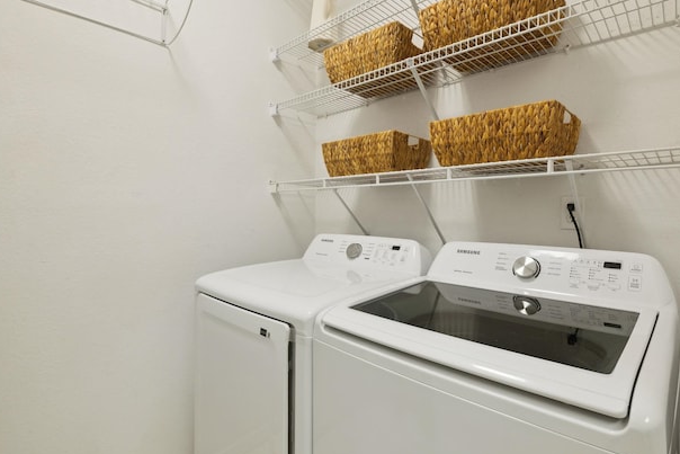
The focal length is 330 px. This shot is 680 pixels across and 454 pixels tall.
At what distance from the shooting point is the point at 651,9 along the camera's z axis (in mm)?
1007

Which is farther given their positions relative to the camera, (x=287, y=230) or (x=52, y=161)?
(x=287, y=230)

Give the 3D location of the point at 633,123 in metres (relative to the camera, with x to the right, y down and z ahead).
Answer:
(0.95, -0.34, 1.07)

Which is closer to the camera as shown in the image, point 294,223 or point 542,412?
point 542,412

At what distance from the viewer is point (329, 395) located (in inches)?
32.8

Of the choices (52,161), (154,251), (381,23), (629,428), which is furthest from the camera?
(381,23)

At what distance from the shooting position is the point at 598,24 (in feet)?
3.62

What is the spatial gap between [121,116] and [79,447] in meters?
1.24

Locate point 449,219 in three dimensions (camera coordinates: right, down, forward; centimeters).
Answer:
(49, -4, 148)

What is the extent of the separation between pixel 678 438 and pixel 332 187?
1.38 meters

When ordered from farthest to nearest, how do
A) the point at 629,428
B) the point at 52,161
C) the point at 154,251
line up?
the point at 154,251
the point at 52,161
the point at 629,428

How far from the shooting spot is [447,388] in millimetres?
622

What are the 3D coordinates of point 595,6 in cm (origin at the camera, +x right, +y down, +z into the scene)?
(87, -75, 111)

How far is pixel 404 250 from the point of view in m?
1.38

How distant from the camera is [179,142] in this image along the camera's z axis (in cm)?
147

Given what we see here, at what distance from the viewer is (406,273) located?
1.32m

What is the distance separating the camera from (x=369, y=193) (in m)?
1.78

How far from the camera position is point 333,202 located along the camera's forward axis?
1.97 m

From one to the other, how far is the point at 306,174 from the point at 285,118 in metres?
0.34

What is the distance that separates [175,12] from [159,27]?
0.35ft

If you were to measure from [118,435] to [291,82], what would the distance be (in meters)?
1.84

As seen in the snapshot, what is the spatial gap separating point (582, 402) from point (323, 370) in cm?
55

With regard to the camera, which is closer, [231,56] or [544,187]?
[544,187]
